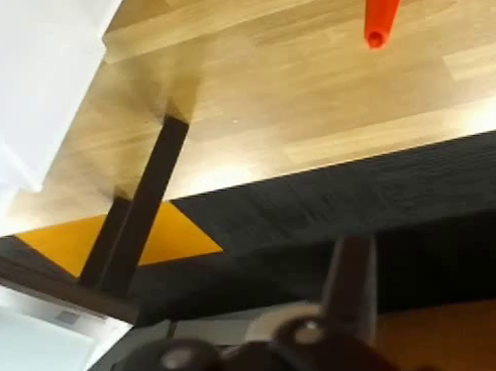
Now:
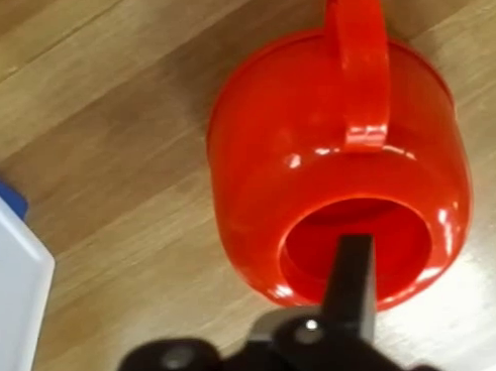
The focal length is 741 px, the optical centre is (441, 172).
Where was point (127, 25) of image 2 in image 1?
out of view
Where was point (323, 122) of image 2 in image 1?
out of view
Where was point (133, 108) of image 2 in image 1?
out of view
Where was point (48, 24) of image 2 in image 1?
out of view
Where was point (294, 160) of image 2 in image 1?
out of view
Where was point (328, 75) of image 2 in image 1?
out of view
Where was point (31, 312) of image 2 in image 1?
out of view
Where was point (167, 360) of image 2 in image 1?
on the gripper
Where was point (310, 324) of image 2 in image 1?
on the gripper
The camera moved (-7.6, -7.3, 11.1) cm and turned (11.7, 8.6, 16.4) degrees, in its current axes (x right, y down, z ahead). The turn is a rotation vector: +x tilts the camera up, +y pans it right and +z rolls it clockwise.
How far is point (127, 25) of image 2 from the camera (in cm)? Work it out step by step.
In image 1: out of view, so can't triangulate
Depth by eye ≈ 30.7 cm
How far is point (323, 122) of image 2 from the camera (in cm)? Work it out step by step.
In image 1: out of view, so can't triangulate
Depth by eye ≈ 26.9 cm
